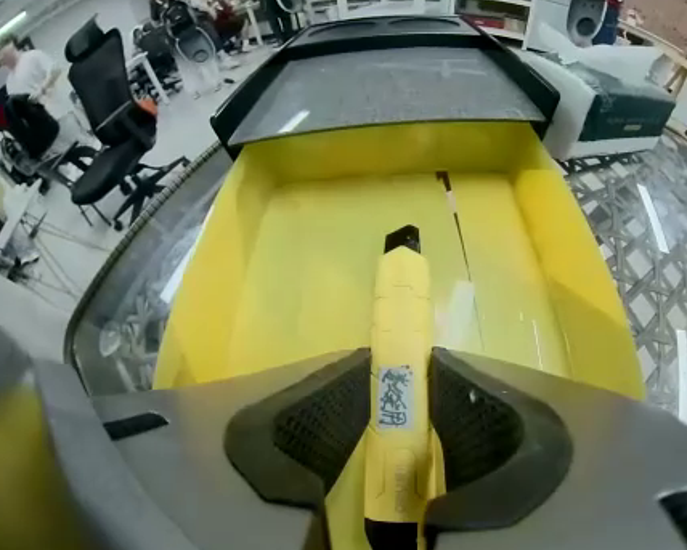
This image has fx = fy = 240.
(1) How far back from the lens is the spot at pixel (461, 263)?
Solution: around 13.2cm
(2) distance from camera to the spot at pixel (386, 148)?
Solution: around 14.3cm
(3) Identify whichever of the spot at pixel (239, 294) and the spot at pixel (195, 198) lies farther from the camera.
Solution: the spot at pixel (195, 198)
